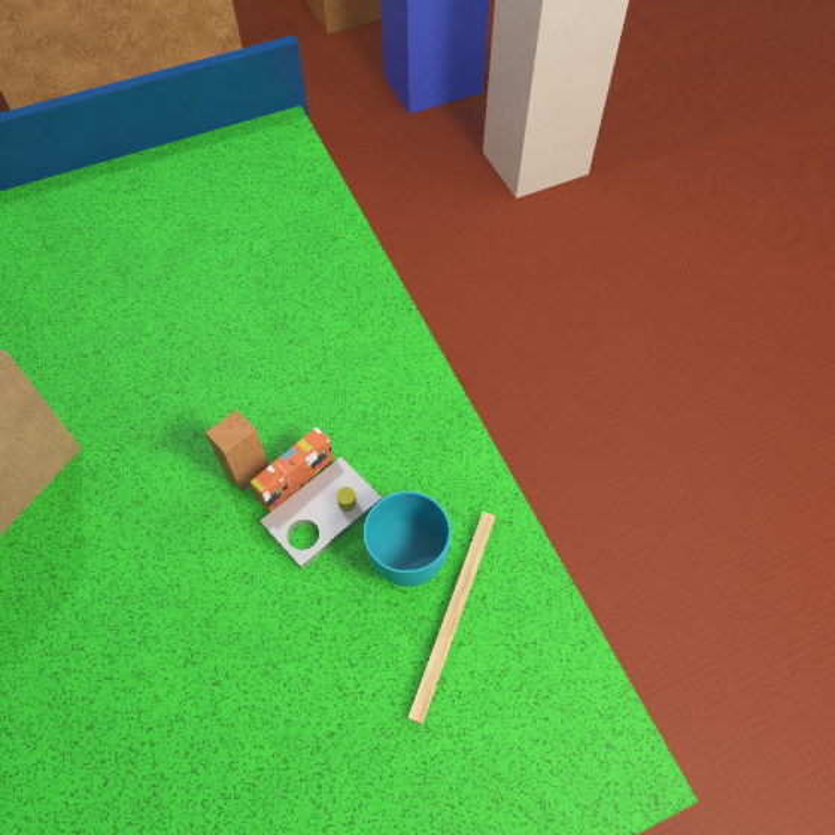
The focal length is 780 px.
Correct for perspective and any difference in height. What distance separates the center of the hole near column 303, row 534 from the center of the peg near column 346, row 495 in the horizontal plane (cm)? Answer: 6.0 cm
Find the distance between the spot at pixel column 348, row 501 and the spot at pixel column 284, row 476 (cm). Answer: 7.6 cm
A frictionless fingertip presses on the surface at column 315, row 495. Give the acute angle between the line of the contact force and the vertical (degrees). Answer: 0°
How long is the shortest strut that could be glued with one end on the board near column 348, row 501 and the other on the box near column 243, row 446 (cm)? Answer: 4.9 cm
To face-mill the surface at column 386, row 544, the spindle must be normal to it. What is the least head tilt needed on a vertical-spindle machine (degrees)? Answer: 0°
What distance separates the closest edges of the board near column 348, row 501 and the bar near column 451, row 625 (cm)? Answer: 11.2 cm
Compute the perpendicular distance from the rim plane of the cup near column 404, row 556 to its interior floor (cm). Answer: 5.9 cm
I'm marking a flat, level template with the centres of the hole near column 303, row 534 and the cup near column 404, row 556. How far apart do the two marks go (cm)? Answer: 11.7 cm
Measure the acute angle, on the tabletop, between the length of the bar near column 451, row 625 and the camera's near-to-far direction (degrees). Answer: 21°
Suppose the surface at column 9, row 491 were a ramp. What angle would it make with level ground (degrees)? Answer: 90°
